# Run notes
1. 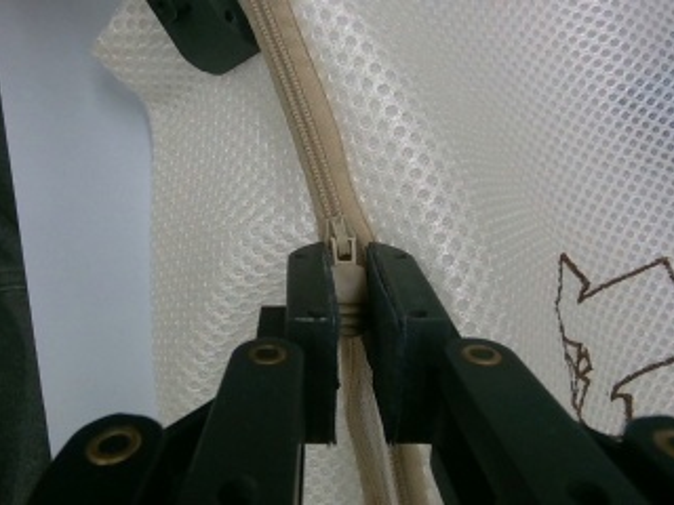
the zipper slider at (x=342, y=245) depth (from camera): 9.7 centimeters.
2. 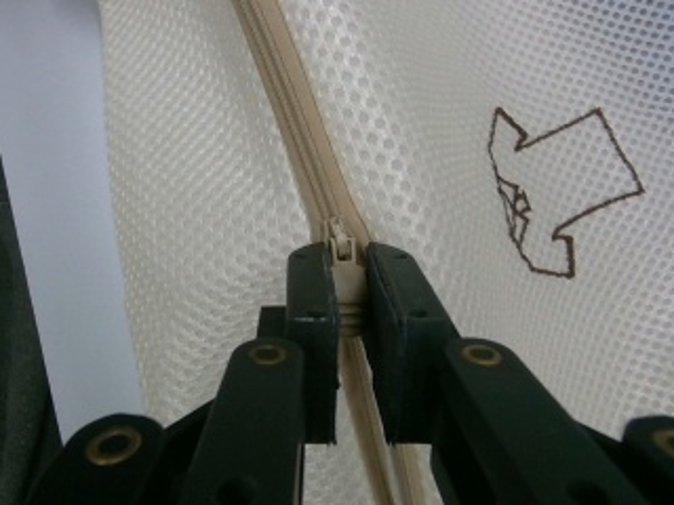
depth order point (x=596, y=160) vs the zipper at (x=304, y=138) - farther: Point (x=596, y=160).
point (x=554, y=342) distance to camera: 16.0 centimeters.
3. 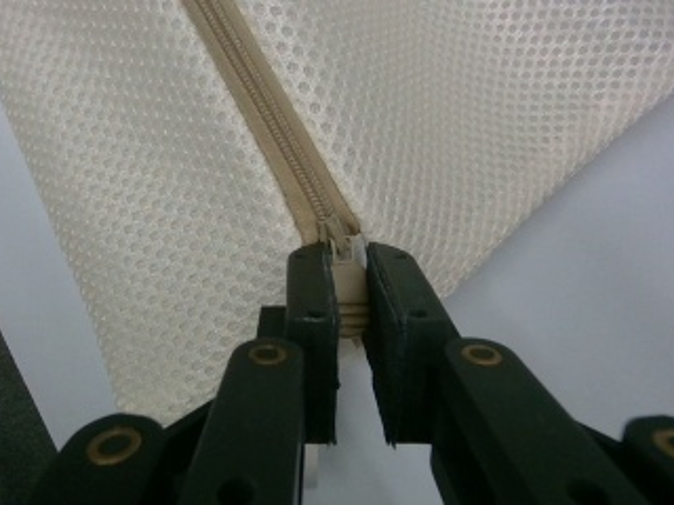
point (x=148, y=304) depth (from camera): 10.8 centimeters.
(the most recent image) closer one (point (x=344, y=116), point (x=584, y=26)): Point (x=344, y=116).
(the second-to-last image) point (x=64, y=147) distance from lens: 15.6 centimeters.
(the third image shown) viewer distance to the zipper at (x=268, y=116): 10.1 centimeters.
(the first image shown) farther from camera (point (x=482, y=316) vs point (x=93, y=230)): Point (x=93, y=230).
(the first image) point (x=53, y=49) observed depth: 16.5 centimeters.
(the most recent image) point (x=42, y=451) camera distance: 17.6 centimeters.
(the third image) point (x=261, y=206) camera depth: 10.0 centimeters.
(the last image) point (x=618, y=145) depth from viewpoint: 16.7 centimeters.
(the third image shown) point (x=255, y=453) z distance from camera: 5.2 centimeters.
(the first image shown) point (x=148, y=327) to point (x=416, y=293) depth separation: 6.8 centimeters.
